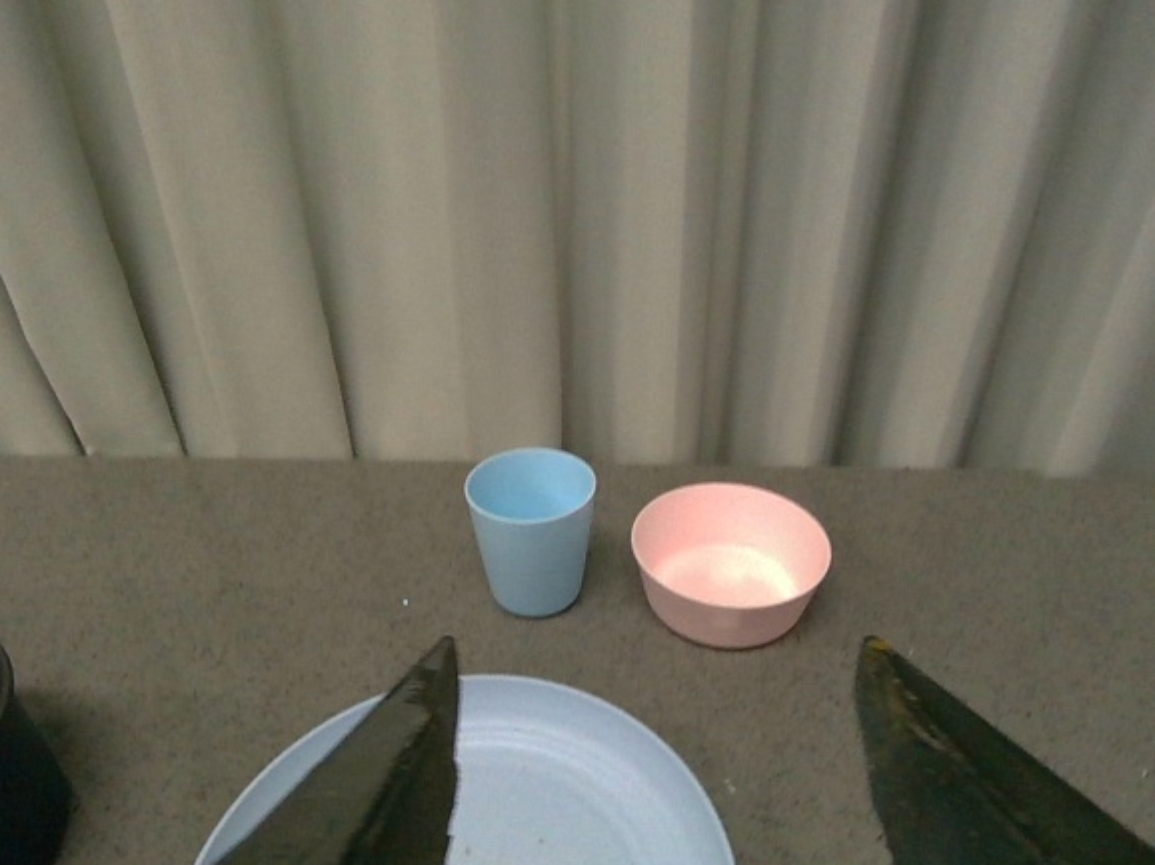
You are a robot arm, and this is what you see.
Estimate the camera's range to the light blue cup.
approximately 504 millimetres

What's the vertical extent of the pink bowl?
approximately 45 millimetres

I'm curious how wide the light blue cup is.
approximately 68 millimetres

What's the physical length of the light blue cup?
approximately 101 millimetres

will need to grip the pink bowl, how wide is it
approximately 118 millimetres

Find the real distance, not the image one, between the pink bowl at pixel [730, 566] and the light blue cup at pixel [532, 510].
approximately 136 millimetres

